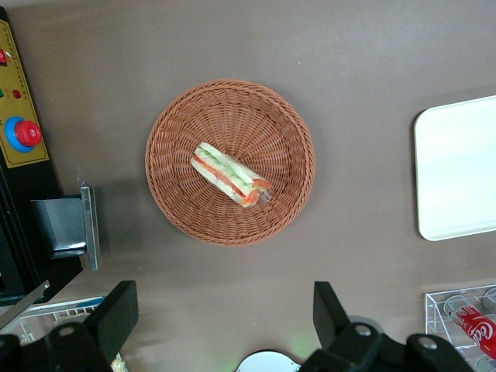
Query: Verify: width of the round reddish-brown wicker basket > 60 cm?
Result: no
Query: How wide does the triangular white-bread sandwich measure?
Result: about 5.2 cm
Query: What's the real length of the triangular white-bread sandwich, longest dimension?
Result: about 16.3 cm
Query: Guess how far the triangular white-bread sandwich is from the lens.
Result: about 47.7 cm
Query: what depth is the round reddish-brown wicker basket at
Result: about 53.7 cm
